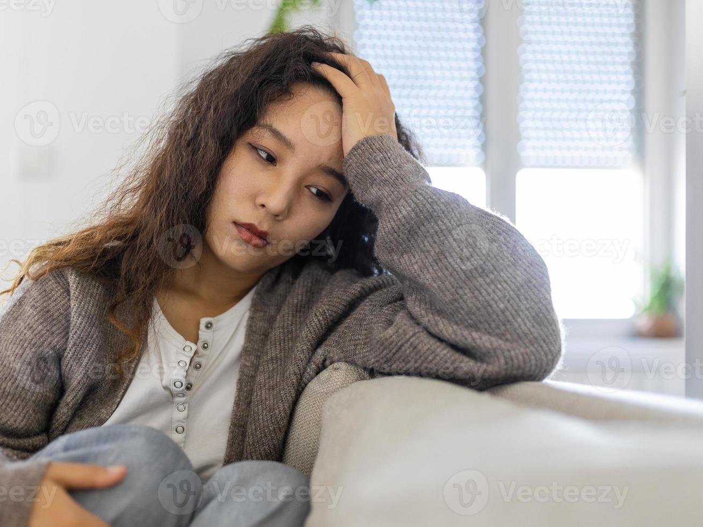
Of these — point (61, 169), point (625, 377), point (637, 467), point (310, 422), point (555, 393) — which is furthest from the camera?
point (625, 377)

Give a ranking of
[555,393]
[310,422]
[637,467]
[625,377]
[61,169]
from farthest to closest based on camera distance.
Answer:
[625,377] > [61,169] > [310,422] > [555,393] > [637,467]

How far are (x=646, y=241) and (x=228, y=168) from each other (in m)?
2.35

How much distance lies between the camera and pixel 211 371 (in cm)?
110

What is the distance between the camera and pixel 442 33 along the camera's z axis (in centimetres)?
278

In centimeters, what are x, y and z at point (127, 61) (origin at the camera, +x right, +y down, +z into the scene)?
(-68, -61, 197)

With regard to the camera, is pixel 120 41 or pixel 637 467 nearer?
pixel 637 467

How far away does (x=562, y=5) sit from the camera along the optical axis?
2.80 metres

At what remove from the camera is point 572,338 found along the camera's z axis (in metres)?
2.83

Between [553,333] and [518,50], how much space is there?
7.24ft

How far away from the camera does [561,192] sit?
112 inches

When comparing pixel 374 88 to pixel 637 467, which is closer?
pixel 637 467

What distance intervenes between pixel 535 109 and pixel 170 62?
5.17 ft

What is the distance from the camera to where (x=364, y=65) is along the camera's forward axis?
1168 mm

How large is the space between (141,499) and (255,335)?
464 mm

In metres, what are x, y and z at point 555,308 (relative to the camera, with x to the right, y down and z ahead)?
(0.30, 0.07, 0.94)

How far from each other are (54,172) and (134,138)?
25 cm

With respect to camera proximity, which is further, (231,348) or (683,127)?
(683,127)

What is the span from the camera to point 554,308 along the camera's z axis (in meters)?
0.92

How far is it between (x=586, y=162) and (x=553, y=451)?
2499mm

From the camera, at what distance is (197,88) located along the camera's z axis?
1.21m

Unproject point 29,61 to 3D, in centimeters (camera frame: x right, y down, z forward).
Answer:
(-95, -60, 193)

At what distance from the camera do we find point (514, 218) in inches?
111
